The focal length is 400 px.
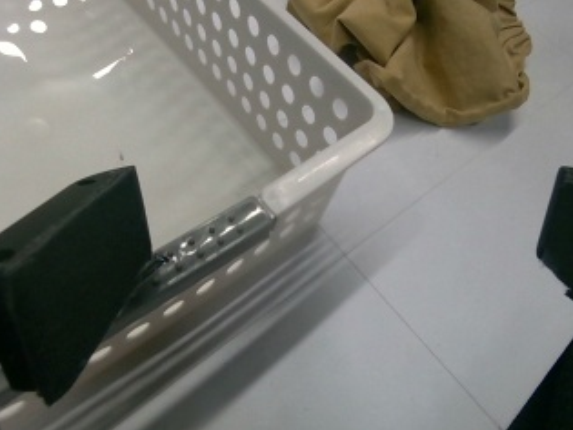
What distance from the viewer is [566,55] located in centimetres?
33.2

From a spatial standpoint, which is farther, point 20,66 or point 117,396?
point 20,66

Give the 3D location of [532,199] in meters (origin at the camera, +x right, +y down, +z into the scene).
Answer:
(0.157, -0.010, 0.240)

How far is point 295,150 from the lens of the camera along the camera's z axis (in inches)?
7.82

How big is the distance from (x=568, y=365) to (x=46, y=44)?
0.35 meters

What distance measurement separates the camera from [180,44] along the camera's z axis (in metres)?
0.25

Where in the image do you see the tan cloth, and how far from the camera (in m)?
[424,53], 0.269 m

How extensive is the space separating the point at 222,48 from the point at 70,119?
0.10 m

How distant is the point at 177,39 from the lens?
24.9 centimetres

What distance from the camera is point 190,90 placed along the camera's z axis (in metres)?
0.25

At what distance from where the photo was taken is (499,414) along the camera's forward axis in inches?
6.71

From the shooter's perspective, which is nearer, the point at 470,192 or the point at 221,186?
the point at 221,186

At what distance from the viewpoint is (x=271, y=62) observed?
7.15 inches

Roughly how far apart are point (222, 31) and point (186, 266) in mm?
146

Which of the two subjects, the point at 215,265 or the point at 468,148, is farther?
the point at 468,148

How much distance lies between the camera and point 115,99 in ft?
0.79

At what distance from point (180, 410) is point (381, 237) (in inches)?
4.96

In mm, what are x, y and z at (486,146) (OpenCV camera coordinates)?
(137, -47, 259)
